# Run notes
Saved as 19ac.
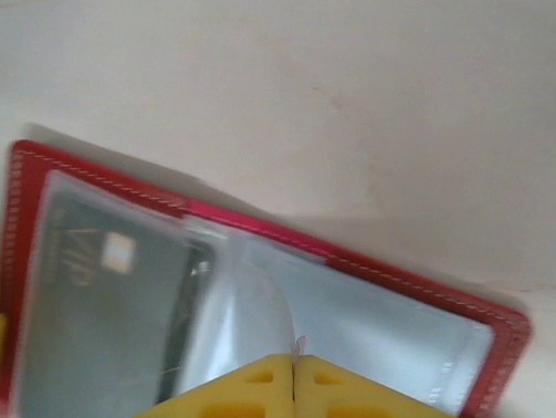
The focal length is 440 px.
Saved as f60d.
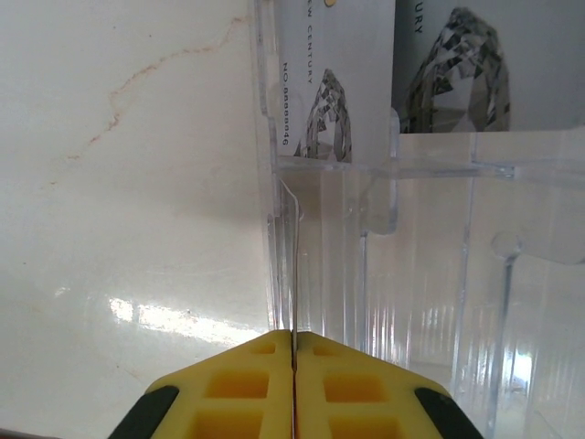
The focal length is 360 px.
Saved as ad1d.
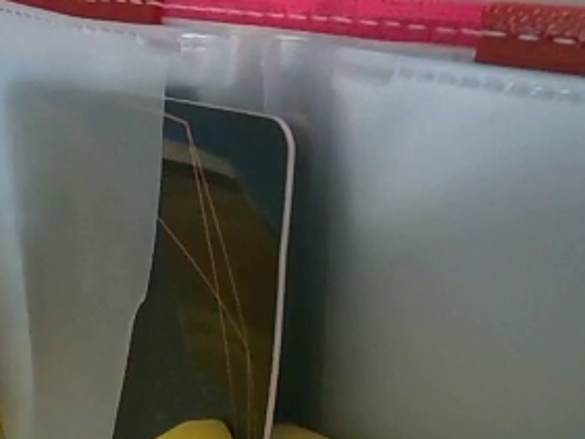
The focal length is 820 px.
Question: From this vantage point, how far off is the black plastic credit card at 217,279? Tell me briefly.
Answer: Somewhere near 9.2 centimeters.

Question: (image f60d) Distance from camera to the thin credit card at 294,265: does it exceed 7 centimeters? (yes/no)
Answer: yes

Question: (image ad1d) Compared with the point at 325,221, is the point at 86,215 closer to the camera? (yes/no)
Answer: no

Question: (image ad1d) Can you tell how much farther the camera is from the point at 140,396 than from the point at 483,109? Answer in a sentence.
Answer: It's 3.3 centimeters deeper.

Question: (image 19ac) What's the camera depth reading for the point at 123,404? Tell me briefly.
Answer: 13.6 centimeters.

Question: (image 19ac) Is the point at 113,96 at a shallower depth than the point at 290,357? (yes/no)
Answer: no

